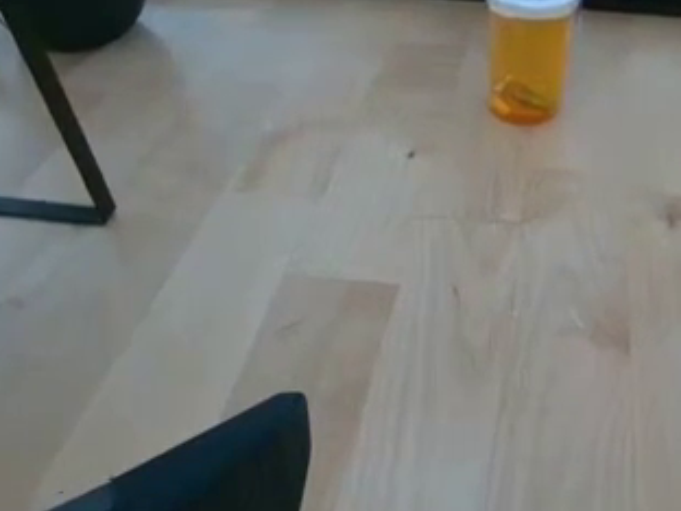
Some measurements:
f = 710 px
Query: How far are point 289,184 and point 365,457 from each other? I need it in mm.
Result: about 158 millimeters
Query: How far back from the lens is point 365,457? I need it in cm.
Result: about 23.1 centimeters
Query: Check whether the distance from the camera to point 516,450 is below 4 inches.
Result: no
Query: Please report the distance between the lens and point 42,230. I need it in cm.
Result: about 34.2 centimeters
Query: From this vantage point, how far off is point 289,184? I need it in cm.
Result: about 35.0 centimeters
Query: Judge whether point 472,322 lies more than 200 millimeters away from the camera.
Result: yes
